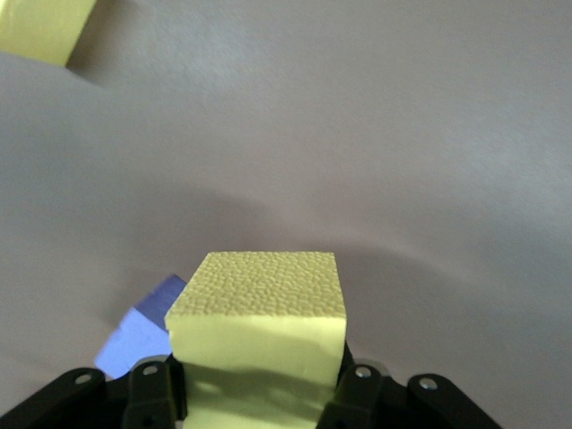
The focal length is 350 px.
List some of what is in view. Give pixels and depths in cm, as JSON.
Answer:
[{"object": "yellow block", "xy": [259, 336], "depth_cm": 11.5}, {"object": "purple block", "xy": [140, 332], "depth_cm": 23.2}]

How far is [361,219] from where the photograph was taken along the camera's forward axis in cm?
25.2

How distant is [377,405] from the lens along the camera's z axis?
9.5 cm

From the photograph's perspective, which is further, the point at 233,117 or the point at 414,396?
the point at 233,117

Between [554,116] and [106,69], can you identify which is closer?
[554,116]

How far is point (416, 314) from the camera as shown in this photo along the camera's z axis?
26.2 centimetres

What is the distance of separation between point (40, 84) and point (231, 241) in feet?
0.60

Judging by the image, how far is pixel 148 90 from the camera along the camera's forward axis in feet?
0.82

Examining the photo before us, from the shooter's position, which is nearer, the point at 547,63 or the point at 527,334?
the point at 547,63

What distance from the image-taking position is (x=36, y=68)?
259 millimetres

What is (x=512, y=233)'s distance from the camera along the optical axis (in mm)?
239

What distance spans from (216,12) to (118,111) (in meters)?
0.10

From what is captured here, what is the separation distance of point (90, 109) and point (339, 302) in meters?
0.24

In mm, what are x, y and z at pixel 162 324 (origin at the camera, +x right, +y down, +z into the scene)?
(-82, 73, 231)

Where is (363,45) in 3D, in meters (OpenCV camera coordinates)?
(0.050, -0.109, 0.225)

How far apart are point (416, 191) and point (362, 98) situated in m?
0.07

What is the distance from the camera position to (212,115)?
0.25m

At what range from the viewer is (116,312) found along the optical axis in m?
0.30
